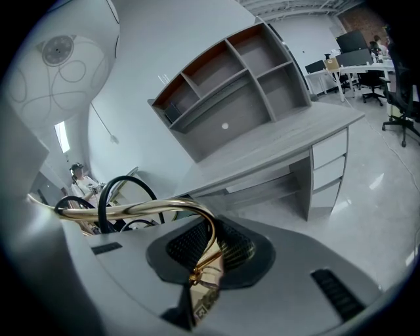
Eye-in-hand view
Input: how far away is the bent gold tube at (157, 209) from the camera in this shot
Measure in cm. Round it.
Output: 8 cm or so.
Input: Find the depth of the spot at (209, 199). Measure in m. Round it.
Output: The spot at (209, 199) sits about 0.66 m away.
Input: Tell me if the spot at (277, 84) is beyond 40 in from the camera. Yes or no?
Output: no
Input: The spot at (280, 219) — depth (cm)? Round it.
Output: About 66 cm from the camera.
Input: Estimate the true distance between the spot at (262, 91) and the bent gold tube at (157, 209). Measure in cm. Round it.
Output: It's about 61 cm.
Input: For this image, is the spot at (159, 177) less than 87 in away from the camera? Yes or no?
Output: yes
